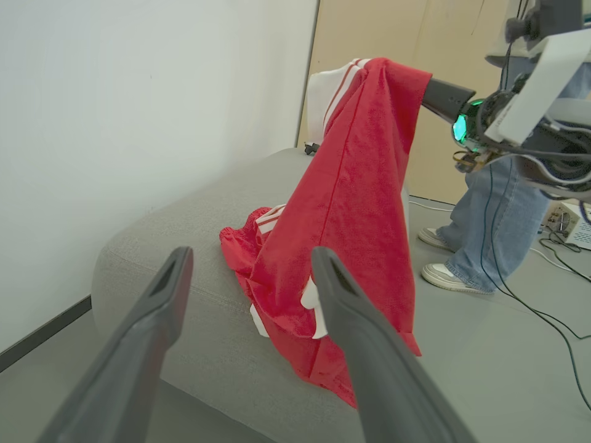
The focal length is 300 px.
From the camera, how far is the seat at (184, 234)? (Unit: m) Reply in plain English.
The seat at (184, 234) has a depth from the camera of 0.552m.
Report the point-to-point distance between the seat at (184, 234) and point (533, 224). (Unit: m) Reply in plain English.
In the real scene, the seat at (184, 234) and point (533, 224) are separated by 1.045m, point to point.
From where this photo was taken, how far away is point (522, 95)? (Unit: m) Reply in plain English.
From the lens, point (522, 95) is about 0.225m away.
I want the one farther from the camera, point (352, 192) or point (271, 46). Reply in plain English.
For point (352, 192) versus point (271, 46), the deeper object is point (271, 46).
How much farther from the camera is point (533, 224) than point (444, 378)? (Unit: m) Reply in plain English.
The distance from the camera to point (533, 224) exceeds that to point (444, 378) by 0.175m.
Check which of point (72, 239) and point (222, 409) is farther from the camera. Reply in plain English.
Between point (72, 239) and point (222, 409), the object deeper in the scene is point (72, 239).
